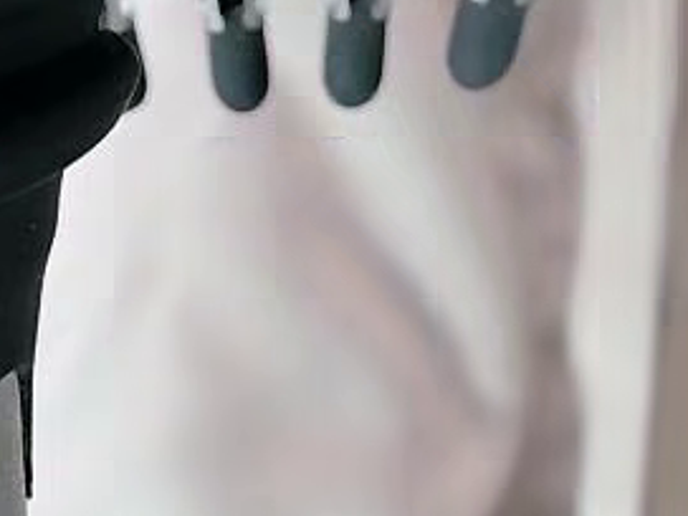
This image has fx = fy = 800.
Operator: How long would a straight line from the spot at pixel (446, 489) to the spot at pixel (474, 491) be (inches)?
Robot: About 0.5 in apart.
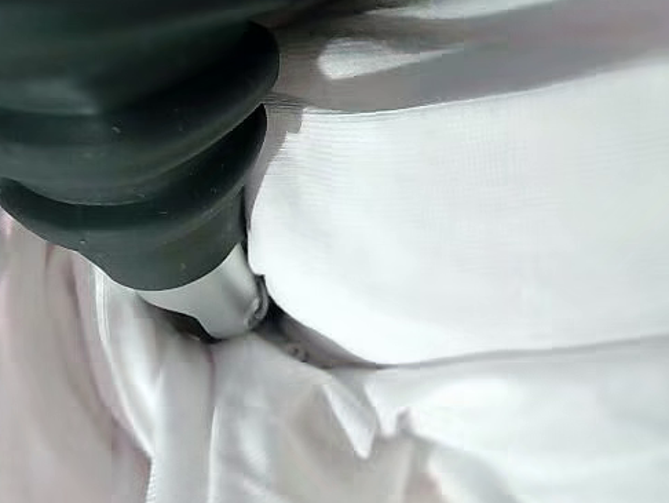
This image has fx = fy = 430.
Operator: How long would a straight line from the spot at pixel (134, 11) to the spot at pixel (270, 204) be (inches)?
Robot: About 1.3 in apart.
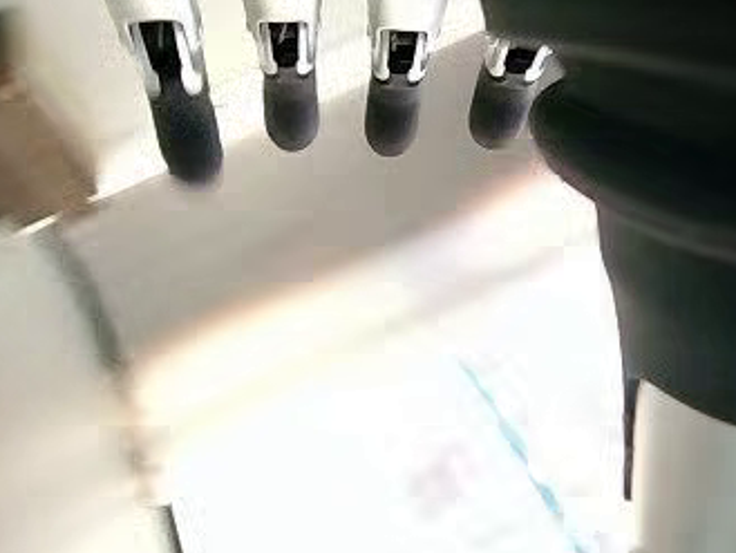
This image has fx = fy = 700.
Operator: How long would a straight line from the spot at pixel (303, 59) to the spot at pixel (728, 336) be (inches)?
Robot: About 4.7 in apart.
